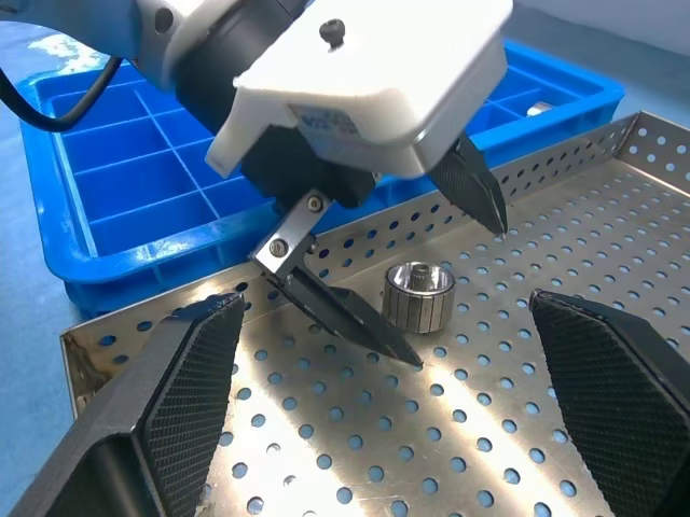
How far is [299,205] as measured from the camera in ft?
0.52

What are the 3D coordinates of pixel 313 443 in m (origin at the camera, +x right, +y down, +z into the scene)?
(-0.011, 0.078, 0.179)

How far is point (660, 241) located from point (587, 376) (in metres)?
0.25

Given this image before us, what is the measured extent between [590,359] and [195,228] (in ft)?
0.52

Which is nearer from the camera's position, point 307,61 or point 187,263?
point 307,61

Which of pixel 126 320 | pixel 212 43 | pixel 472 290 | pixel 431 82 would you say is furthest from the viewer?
pixel 472 290

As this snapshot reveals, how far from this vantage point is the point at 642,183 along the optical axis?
1.030 ft

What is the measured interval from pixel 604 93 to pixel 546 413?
244 mm

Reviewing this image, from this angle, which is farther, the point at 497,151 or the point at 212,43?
the point at 497,151

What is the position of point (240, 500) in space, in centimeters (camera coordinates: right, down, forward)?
(-3.8, 9.4, 16.3)

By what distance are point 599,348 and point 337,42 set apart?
0.282ft

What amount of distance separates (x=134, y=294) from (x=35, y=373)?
6.9 centimetres

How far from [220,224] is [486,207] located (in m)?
0.13

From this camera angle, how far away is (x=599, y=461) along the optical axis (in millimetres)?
76

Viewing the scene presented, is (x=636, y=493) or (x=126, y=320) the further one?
(x=126, y=320)

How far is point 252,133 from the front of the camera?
13.2 cm

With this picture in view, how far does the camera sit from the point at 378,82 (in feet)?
0.29

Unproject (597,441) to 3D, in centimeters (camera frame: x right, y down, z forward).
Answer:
(4.7, 3.3, 7.7)

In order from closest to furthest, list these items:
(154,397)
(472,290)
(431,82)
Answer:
1. (154,397)
2. (431,82)
3. (472,290)

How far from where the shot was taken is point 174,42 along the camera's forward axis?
0.441 ft

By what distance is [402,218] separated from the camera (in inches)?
9.39

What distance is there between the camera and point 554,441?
18.1 cm

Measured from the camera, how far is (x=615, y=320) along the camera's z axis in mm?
76
